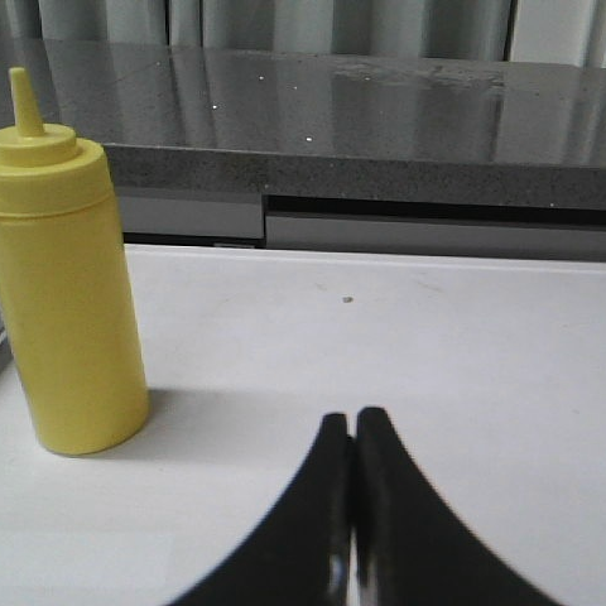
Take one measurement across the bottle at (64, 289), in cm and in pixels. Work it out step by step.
True size ≈ 19.9 cm
Endpoints: (11, 68), (103, 448)
Apparent size = √((103 − 11)² + (448 − 68)²) = 391 px
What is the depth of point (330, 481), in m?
0.086
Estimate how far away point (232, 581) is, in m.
0.065
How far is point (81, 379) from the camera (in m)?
0.325
